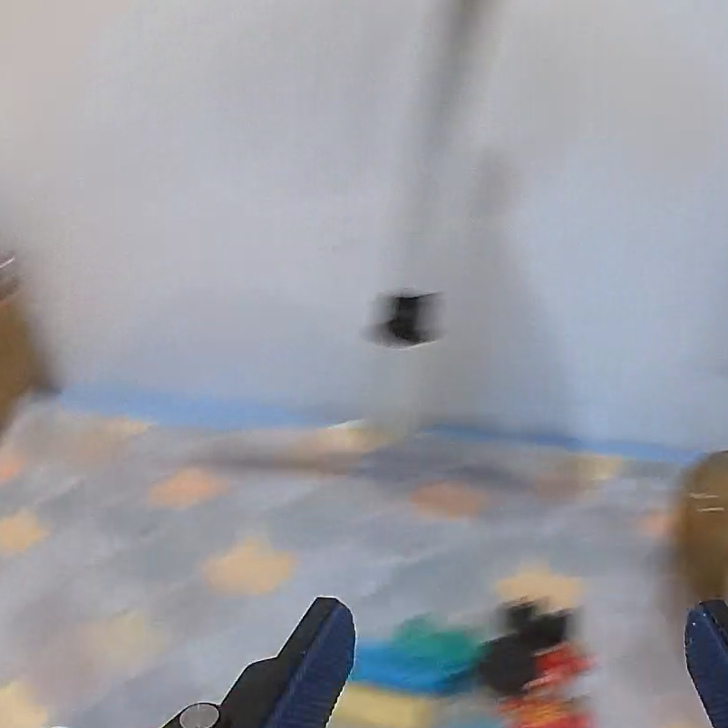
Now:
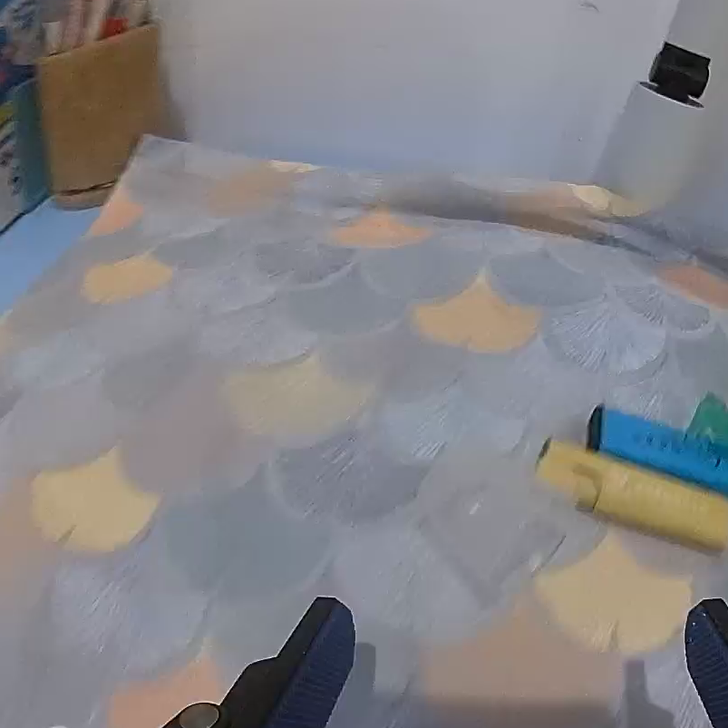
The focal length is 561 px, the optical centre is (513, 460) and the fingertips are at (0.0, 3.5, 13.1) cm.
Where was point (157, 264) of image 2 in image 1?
[37, 519]
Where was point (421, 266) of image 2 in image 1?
[217, 520]
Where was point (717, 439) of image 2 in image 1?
[417, 652]
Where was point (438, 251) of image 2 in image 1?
[231, 504]
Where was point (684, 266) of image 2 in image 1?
[431, 484]
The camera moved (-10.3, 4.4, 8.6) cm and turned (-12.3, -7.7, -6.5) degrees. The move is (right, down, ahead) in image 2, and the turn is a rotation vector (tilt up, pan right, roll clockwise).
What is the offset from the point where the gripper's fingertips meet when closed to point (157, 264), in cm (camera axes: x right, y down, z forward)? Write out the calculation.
Match in image 1: (37, 519)
Lens distortion: too large to triangulate
Depth by eye ≈ 24.1 cm
Right of the camera ≈ -19.0 cm
Down from the camera ≈ -10.4 cm
Offset = (right, down, depth) - fingertips = (-19.0, -10.4, 24.1) - (0.0, 3.5, 13.1) = (-19.0, -13.9, 11.0) cm
Between the fingers? no
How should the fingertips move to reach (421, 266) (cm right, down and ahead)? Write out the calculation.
Match in image 1: (217, 520)
Lens distortion: too large to triangulate
Depth by eye ≈ 26.9 cm
Right of the camera ≈ -4.7 cm
Down from the camera ≈ -9.8 cm
Offset = (right, down, depth) - fingertips = (-4.7, -9.8, 26.9) - (0.0, 3.5, 13.1) = (-4.7, -13.3, 13.8) cm
Between the fingers? no
